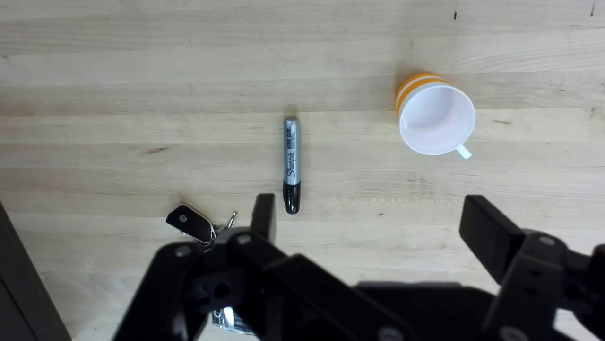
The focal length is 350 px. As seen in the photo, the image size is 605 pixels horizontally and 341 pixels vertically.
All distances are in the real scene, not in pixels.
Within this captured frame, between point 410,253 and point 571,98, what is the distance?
0.281 meters

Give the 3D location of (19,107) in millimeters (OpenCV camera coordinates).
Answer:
(-410, -92, 500)

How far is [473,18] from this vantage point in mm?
376

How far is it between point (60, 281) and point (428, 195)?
676mm

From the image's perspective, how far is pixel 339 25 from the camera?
396 mm

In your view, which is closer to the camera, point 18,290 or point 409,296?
point 409,296

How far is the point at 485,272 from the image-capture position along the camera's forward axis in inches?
20.38

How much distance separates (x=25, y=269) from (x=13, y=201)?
145 mm

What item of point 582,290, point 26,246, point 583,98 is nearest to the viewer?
point 582,290

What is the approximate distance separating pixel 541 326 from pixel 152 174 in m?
0.528

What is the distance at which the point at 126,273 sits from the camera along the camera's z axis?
622 millimetres

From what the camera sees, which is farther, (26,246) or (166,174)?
(26,246)

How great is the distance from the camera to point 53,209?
0.577m

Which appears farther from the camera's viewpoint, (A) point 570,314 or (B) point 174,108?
(A) point 570,314

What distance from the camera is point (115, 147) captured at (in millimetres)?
508

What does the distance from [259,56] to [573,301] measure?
38.7 centimetres

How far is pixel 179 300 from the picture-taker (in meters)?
0.088

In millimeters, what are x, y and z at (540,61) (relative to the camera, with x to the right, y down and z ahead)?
(262, -122, 386)

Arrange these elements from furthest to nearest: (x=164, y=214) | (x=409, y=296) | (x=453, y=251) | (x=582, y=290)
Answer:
1. (x=164, y=214)
2. (x=453, y=251)
3. (x=582, y=290)
4. (x=409, y=296)

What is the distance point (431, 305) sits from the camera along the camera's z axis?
89mm

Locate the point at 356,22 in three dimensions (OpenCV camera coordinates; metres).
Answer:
(0.059, -0.169, 0.392)

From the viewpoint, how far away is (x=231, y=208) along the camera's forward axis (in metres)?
0.530

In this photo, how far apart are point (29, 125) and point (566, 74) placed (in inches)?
27.88
